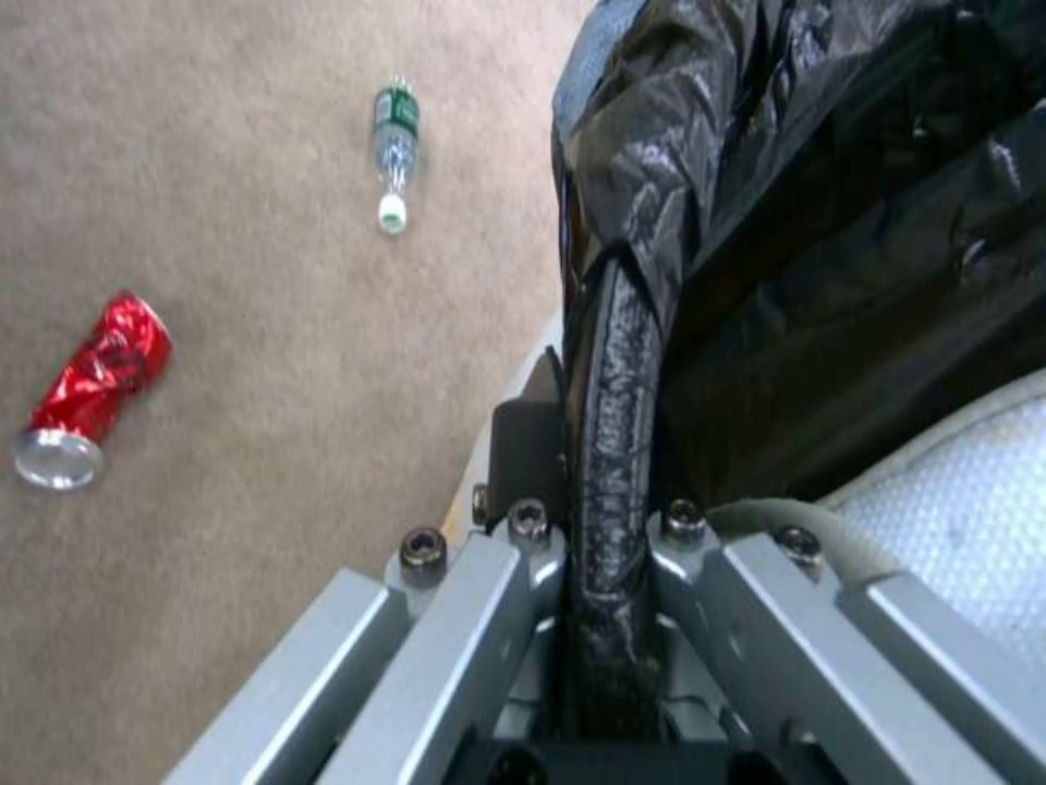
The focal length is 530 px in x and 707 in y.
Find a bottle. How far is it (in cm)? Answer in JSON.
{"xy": [398, 116], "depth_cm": 67.3}
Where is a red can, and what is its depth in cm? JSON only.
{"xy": [121, 358], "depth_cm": 42.7}
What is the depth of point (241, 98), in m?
0.637
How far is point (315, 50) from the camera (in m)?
0.730
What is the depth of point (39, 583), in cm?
38.5
